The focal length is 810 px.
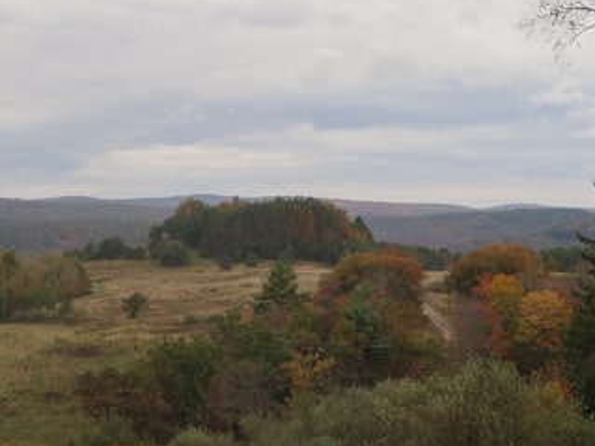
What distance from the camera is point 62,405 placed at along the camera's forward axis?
165ft

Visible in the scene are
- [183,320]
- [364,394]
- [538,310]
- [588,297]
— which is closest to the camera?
[364,394]

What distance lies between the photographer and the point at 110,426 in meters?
41.7

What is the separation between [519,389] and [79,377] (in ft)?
137

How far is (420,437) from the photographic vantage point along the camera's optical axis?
11389 millimetres

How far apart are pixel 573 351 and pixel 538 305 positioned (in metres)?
30.7

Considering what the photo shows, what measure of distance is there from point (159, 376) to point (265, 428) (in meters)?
33.8

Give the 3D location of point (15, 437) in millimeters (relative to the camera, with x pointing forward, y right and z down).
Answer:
(44316, -15844, 12084)

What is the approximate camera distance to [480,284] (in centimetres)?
7582

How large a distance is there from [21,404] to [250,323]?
52.0 ft

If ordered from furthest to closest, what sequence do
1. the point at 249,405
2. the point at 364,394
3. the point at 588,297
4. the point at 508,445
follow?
the point at 249,405, the point at 588,297, the point at 364,394, the point at 508,445

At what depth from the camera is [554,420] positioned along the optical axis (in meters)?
11.4

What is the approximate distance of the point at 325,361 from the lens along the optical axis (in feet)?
149

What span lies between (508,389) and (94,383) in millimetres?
39591

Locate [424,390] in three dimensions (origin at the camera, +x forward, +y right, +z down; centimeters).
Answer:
(1245, 188, 253)

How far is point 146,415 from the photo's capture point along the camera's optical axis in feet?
151

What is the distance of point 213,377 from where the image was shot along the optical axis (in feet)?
153

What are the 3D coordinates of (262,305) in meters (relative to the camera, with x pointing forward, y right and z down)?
(61.06, -2.74, 6.19)

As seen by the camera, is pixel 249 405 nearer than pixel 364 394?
No

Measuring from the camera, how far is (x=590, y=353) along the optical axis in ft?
83.5

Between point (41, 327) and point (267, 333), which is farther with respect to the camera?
point (41, 327)

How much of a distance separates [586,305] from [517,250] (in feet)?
182

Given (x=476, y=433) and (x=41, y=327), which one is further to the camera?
(x=41, y=327)
